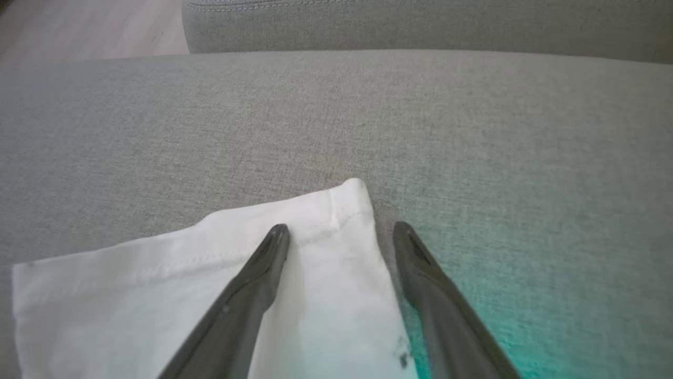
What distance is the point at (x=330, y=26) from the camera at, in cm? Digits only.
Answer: 25.7
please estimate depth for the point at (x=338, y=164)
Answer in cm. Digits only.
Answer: 12.0
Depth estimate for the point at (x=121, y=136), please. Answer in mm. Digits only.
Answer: 159
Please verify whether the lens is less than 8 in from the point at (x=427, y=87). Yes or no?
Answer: Yes.
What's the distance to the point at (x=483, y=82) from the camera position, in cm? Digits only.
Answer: 13.1
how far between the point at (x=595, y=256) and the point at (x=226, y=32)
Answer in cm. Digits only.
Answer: 36.4
